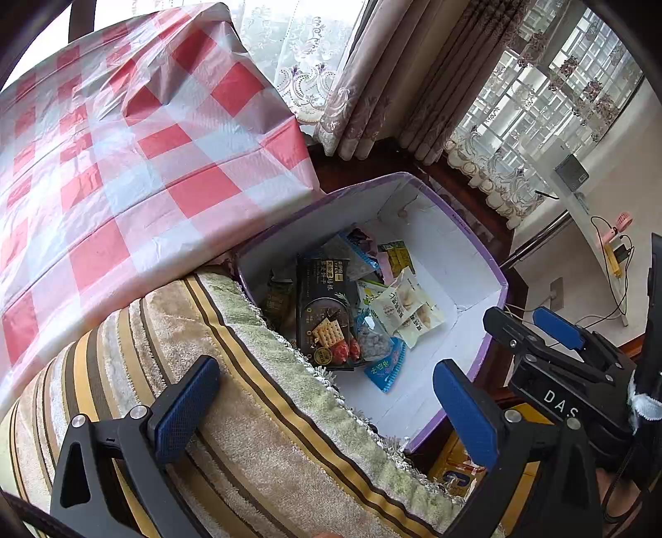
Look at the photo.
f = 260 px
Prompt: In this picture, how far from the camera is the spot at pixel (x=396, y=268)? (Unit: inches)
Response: 15.7 inches

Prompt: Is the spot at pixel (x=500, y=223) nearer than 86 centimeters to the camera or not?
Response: no

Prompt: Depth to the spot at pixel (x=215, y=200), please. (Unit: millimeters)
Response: 193 millimeters

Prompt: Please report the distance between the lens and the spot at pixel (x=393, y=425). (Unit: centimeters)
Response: 29.0 centimeters

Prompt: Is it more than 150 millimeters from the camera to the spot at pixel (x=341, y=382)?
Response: yes

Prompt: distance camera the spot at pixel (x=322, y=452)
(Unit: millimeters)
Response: 97 millimeters

